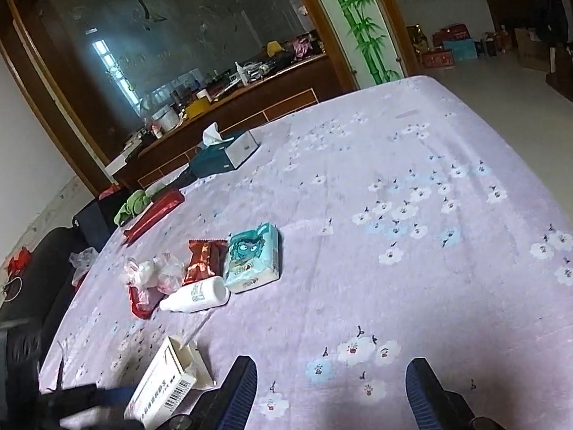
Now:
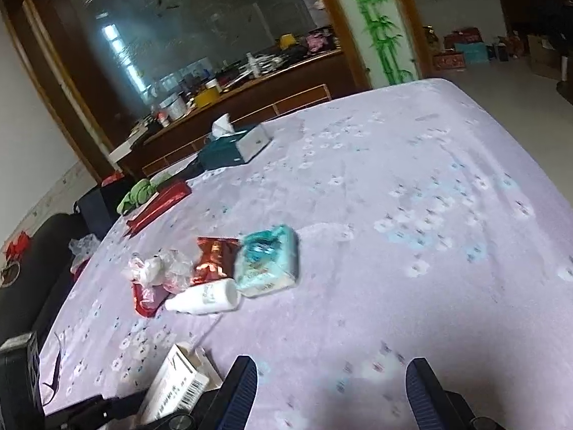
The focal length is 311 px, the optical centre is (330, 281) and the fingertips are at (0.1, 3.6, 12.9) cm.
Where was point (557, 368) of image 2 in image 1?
[531, 342]
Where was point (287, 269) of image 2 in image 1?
[270, 264]
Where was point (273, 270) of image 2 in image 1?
[257, 265]
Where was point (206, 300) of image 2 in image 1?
[195, 297]
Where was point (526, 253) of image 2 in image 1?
[499, 235]
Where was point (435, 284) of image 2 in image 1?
[410, 269]
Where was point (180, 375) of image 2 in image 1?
[171, 369]
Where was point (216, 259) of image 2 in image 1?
[205, 260]
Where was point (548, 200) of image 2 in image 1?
[523, 184]
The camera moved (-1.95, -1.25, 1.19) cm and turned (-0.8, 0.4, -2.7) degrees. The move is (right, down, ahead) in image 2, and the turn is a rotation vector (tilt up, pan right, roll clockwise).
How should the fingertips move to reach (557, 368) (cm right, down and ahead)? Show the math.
Match in image 1: (531, 342)
Lens distortion: too large to triangulate
Estimated depth ≈ 14.9 cm
Right of the camera ≈ 14.1 cm
Down from the camera ≈ 5.3 cm
Offset = (right, down, depth) - fingertips = (14.1, 5.3, 14.9) - (0.1, 3.6, 12.9) = (14.0, 1.7, 2.0) cm
Between the fingers? no
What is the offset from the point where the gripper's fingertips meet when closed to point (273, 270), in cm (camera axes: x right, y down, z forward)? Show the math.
Match in image 1: (257, 265)
Lens distortion: too large to triangulate
Estimated depth ≈ 28.0 cm
Right of the camera = (x - centre x) * depth / focal length = (273 - 330) * 28.0 / 311 = -5.1 cm
Down from the camera = (y - centre y) * depth / focal length = (270 - 281) * 28.0 / 311 = -1.0 cm
Offset = (right, down, depth) - fingertips = (-5.1, -1.0, 28.0) - (0.1, 3.6, 12.9) = (-5.2, -4.6, 15.1) cm
Between the fingers? no
